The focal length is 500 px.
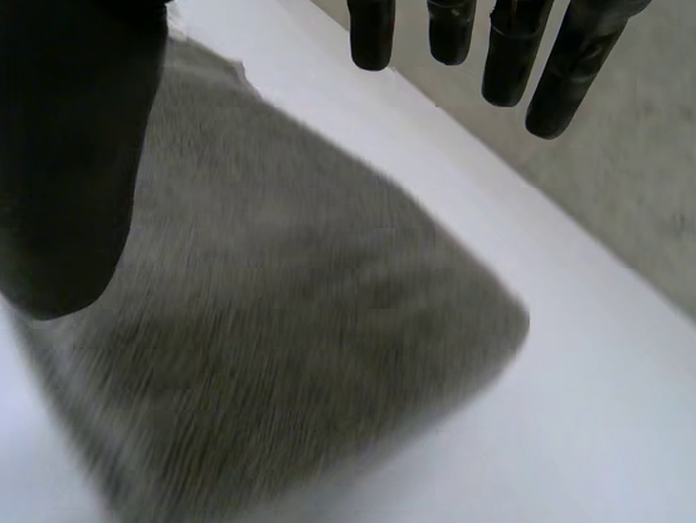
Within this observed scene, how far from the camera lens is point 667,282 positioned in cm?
56.9

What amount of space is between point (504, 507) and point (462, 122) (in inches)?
23.48

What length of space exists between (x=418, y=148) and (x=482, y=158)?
145mm

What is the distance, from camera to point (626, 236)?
23.26 inches

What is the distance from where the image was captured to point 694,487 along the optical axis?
300mm

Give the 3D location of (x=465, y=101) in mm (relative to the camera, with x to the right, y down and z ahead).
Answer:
(169, -230, 705)

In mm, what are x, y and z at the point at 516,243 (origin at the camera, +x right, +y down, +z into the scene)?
(157, -17, 461)

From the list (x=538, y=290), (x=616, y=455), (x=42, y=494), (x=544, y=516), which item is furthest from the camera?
(x=538, y=290)

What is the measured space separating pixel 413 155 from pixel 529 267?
16.2cm

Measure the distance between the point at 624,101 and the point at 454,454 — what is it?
528mm

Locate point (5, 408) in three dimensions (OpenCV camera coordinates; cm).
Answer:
(-10.0, 4.3, 14.5)

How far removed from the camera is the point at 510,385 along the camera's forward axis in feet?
0.919

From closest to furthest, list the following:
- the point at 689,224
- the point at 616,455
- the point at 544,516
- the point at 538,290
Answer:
the point at 544,516
the point at 616,455
the point at 538,290
the point at 689,224

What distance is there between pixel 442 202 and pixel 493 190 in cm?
13.5

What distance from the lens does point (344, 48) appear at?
70.5 cm

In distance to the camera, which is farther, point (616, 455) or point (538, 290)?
point (538, 290)

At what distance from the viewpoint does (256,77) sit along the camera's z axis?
44.5 cm

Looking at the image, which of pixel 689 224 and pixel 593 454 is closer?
pixel 593 454

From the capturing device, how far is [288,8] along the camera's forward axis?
0.722 m

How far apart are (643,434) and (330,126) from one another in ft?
1.099

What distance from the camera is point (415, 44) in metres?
0.746

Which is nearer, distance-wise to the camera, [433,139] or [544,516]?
[544,516]

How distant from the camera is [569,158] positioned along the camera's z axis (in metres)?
0.623
